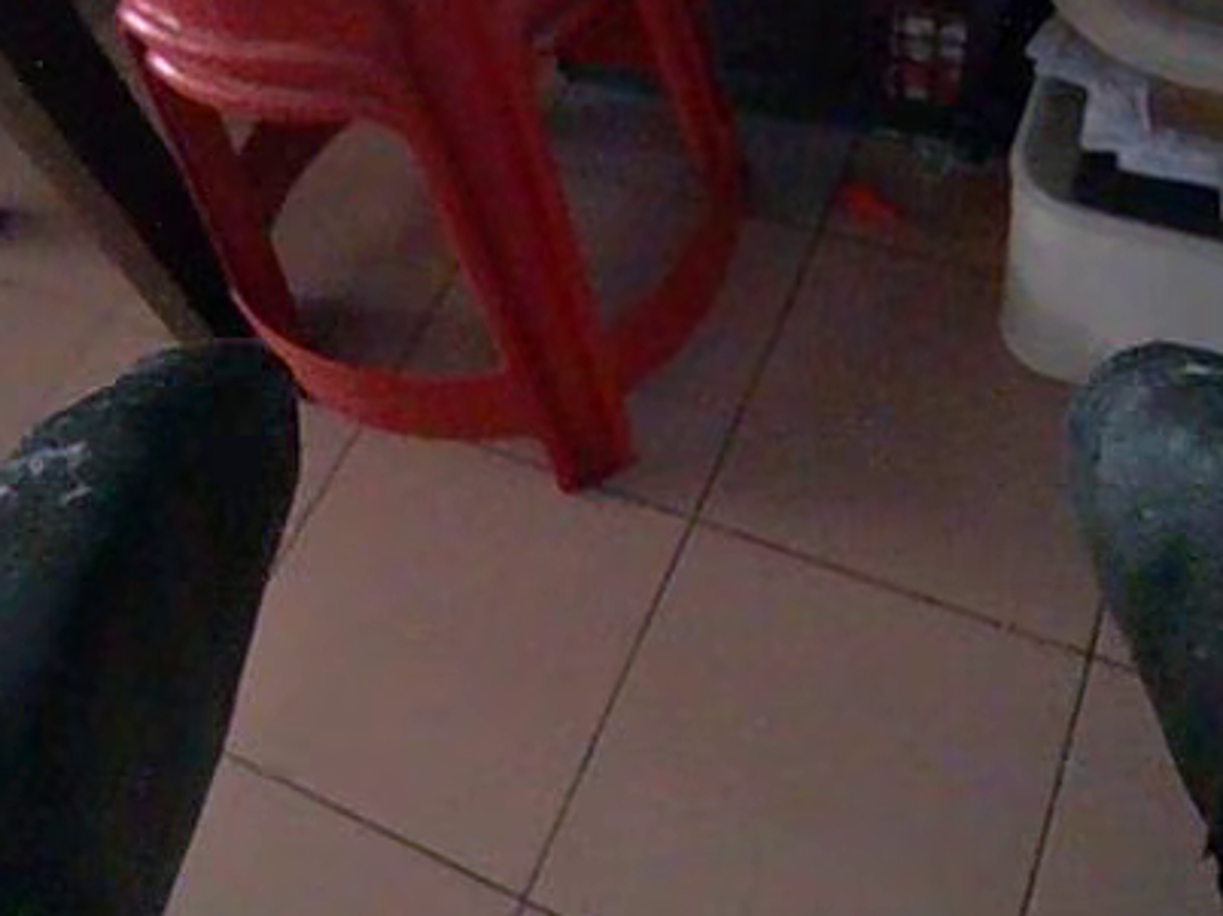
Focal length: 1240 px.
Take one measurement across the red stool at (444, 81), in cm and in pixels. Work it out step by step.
Actual span ≈ 34.1 cm
Edge pixels: (181, 163), (693, 4)
Span in pixels = √((693 - 181)² + (163 - 4)²) = 536 px
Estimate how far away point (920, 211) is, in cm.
97.1
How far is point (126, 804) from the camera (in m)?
0.070
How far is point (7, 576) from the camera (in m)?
0.065
